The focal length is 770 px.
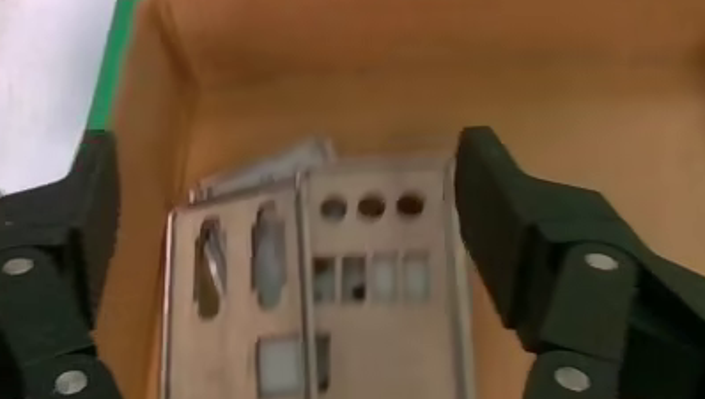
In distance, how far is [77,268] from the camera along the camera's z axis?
4.91 inches

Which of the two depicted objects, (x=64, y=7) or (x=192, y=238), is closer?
(x=192, y=238)

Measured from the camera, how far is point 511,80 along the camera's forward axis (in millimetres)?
250

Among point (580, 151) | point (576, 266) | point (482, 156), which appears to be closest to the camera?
point (576, 266)

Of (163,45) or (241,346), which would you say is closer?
(241,346)

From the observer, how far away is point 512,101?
0.809 ft

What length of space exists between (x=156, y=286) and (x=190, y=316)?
0.068 ft

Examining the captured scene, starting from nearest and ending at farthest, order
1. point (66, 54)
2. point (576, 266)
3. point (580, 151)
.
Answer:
1. point (576, 266)
2. point (580, 151)
3. point (66, 54)

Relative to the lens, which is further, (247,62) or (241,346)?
(247,62)

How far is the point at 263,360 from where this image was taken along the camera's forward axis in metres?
0.20

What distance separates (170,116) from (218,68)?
26mm

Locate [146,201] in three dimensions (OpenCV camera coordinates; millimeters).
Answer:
(-62, 1, 226)

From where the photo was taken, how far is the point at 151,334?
0.735ft

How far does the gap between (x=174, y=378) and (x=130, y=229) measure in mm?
43

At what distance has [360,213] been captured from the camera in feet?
0.73

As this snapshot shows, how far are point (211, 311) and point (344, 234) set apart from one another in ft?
0.14

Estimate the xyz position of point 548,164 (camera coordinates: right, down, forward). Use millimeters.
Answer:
(56, -11, 237)

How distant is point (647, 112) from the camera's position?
0.791ft

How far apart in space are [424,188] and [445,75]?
0.160 feet

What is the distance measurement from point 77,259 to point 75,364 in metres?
0.04

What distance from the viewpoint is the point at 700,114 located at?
9.44 inches

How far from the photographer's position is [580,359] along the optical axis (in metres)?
0.10

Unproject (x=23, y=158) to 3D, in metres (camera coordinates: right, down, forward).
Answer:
(-0.177, -0.021, 0.394)
